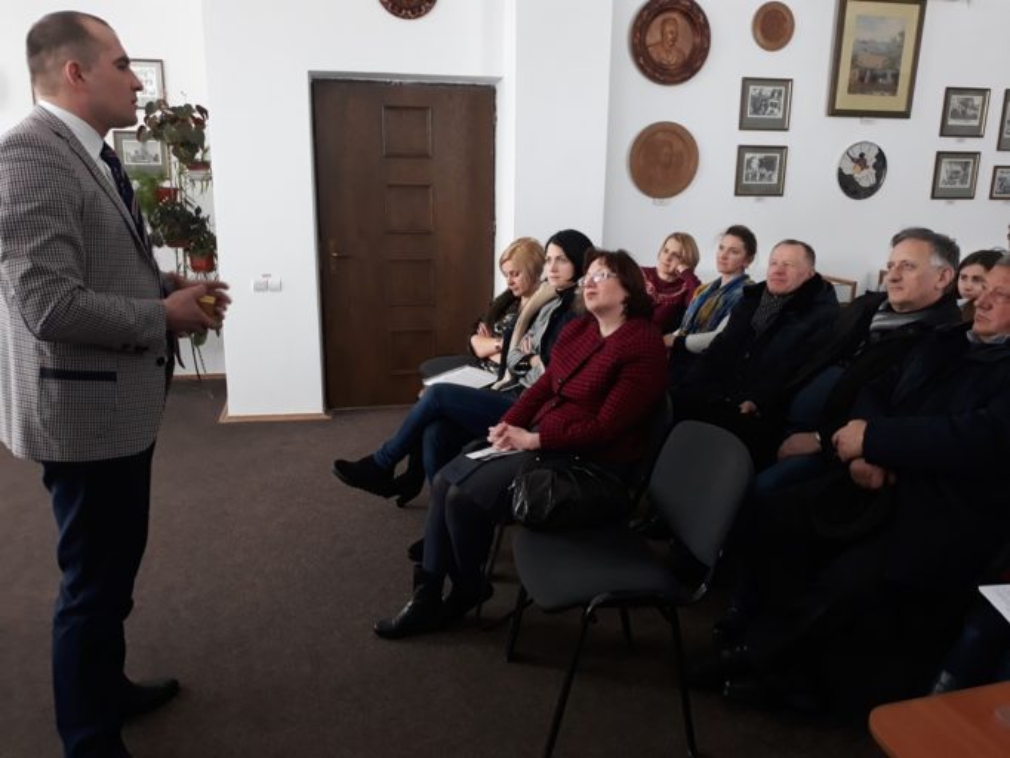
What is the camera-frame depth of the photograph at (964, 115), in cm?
565.2
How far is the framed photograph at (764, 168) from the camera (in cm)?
547.1
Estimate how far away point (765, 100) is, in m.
5.356
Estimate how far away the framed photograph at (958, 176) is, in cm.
575.0
